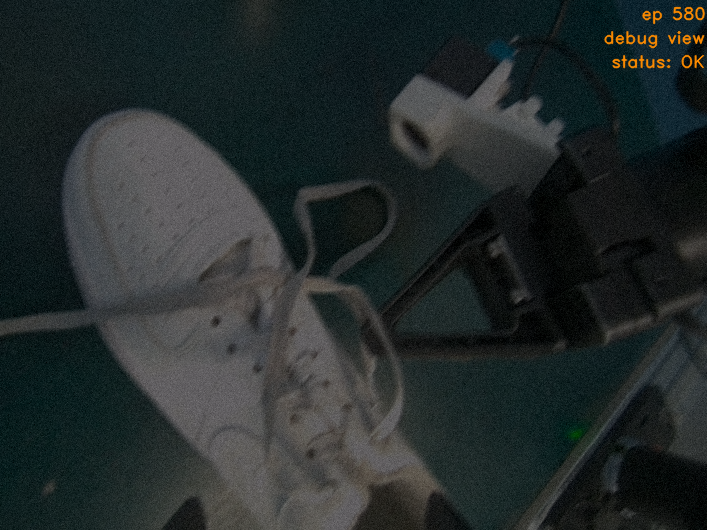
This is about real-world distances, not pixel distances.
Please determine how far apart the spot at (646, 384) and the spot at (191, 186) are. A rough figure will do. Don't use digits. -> Four hundred ninety-one millimetres
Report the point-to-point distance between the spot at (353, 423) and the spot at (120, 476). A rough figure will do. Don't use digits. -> One hundred thirty-nine millimetres
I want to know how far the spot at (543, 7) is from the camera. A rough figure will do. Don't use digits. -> Three hundred seventy-two millimetres
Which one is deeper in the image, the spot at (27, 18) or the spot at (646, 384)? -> The spot at (646, 384)
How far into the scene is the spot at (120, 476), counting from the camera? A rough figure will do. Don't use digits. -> One hundred sixty-six millimetres
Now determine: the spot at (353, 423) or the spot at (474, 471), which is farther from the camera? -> The spot at (474, 471)
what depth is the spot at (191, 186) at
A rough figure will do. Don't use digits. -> One hundred forty-eight millimetres
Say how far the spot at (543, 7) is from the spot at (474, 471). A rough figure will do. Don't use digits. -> Three hundred ninety-one millimetres
